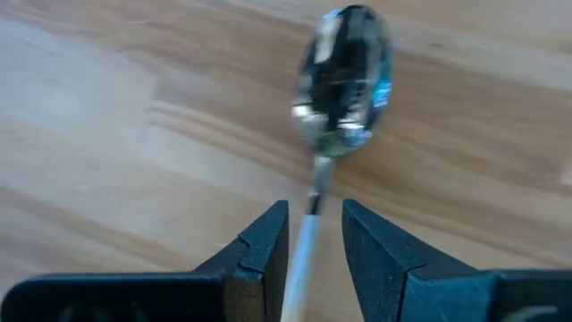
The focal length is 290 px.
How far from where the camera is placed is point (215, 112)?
0.419ft

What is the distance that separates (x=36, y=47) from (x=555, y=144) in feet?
0.755

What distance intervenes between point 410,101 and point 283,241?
7.7 cm

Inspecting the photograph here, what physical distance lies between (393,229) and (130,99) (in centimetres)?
12.4

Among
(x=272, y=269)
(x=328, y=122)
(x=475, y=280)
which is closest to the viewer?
(x=475, y=280)

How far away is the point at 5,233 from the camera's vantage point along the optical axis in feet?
0.475

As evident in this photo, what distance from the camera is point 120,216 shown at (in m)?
0.137

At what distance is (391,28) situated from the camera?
0.116m

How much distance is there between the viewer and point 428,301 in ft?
0.170

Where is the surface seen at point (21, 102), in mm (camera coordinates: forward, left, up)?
(140, 132, 29)

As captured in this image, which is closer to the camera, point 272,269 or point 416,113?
point 272,269

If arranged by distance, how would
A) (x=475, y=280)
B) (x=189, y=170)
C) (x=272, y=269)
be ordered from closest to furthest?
(x=475, y=280) → (x=272, y=269) → (x=189, y=170)

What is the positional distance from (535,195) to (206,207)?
0.135 m

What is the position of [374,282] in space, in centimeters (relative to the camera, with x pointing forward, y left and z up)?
(7.5, -2.1, -3.1)

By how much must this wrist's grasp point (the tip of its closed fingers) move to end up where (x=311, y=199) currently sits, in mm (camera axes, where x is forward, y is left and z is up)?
(14, 2, 2)

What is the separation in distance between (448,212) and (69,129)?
0.574 ft

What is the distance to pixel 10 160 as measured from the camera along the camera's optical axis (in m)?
0.142

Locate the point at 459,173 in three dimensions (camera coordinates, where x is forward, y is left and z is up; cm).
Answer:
(11.6, -6.7, -0.5)

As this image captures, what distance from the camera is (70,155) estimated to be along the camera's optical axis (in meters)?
0.138

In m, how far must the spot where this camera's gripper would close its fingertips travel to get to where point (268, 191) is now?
0.028

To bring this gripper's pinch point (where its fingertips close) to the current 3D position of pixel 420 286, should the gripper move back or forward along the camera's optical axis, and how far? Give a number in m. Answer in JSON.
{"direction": "back", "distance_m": 0.055}

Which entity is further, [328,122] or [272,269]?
[328,122]

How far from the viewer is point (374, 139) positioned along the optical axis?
0.120 metres

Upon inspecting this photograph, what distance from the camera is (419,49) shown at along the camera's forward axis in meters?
0.115

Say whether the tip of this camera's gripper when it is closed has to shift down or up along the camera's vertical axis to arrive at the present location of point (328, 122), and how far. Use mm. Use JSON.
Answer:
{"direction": "up", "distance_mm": 33}
